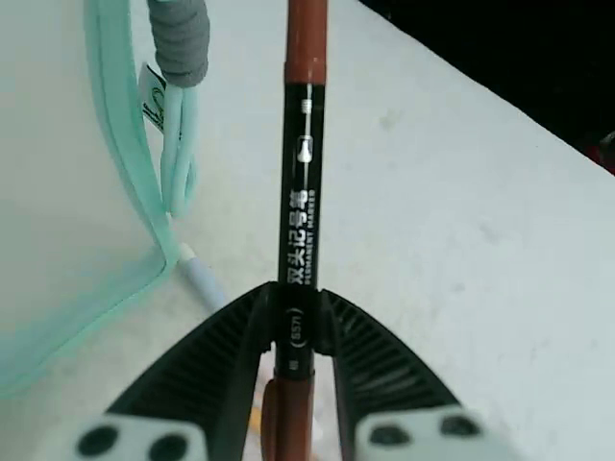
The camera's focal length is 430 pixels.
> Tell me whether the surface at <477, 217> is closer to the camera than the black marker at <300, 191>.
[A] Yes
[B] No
[B] No
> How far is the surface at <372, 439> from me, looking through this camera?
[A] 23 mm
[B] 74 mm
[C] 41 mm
[B] 74 mm
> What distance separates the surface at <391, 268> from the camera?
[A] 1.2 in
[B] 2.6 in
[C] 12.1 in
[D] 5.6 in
[C] 12.1 in
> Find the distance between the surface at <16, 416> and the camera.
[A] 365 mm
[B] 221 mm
[B] 221 mm
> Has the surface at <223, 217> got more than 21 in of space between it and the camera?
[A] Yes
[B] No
[B] No
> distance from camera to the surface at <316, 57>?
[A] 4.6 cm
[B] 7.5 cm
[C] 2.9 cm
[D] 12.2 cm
[D] 12.2 cm
